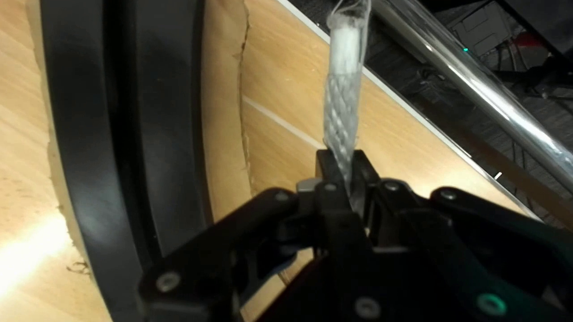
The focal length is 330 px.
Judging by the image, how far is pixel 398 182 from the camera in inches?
5.16

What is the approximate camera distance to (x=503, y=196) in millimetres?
243

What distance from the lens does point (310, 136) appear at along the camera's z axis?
0.752 feet

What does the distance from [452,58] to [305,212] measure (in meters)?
0.194

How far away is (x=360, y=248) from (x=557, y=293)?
55mm

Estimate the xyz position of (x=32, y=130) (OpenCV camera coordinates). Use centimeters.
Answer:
(-17.6, -2.1, 22.7)

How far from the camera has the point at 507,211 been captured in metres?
0.113

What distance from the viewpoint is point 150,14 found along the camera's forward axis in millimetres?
131

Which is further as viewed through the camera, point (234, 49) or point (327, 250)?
point (234, 49)

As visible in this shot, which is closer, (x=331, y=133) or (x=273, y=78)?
(x=331, y=133)

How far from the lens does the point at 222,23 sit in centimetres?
15.7

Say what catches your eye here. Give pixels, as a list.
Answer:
- rope (343, 103)

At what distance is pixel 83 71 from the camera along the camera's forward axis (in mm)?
129

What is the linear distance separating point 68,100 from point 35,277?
19.6cm

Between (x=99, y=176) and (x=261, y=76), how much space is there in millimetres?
121

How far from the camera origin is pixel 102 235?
14.2 centimetres

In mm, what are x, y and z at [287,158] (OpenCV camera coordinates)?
(-1, -2, 232)
